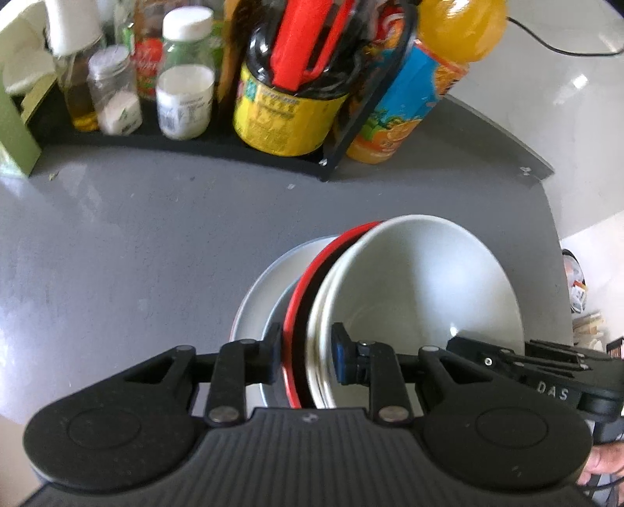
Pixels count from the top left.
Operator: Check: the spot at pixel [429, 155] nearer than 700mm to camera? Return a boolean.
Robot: True
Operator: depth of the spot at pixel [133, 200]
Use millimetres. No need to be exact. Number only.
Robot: 241
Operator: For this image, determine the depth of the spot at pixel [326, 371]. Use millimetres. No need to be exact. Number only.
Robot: 120
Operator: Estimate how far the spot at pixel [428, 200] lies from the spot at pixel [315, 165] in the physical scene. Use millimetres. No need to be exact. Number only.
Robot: 169
